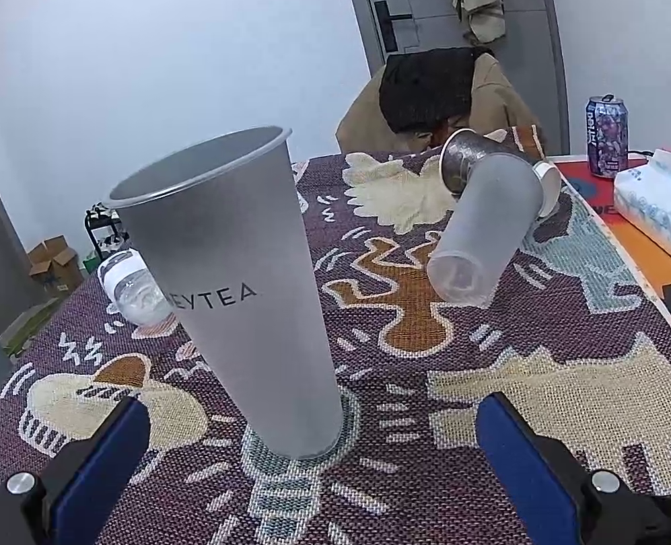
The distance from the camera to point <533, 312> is 30.7cm.
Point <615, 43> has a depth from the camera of 100.0cm.
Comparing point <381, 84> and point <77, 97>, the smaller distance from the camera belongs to point <381, 84>.
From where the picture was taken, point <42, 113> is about 188.0cm away.
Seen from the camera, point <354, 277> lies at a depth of 41.3cm.
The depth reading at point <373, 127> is 114.0cm.
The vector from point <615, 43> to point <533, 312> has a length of 133.1cm.
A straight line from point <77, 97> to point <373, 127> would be 177.7cm long.
